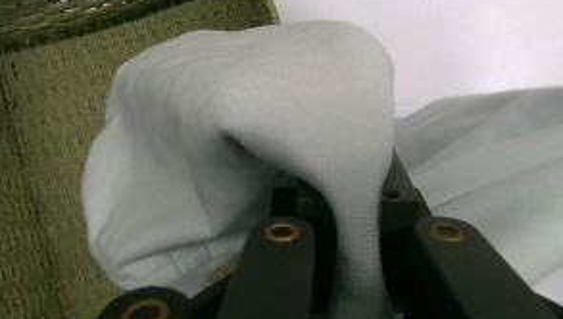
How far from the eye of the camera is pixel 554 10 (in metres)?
0.429

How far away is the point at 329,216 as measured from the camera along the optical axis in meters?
0.086

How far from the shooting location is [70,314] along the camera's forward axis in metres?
0.391

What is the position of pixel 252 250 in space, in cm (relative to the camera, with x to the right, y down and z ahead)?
(-0.5, 1.5, 7.1)

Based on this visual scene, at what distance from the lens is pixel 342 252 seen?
0.275 ft

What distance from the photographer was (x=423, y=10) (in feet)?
1.397

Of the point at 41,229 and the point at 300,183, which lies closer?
the point at 300,183

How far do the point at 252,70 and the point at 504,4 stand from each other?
1.436 feet

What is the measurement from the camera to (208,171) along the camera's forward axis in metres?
0.110

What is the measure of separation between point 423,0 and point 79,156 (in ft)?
1.240

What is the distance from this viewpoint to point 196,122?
97mm

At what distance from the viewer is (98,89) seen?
0.404 meters

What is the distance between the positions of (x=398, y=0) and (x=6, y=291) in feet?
1.420

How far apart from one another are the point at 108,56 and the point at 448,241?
15.93 inches

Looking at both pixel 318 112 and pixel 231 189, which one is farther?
pixel 231 189

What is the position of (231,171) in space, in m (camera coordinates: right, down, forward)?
(-0.013, 0.003, 0.110)

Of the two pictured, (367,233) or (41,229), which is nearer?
(367,233)

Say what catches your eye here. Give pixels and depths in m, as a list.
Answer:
- cloth (275, 133): 0.088 m
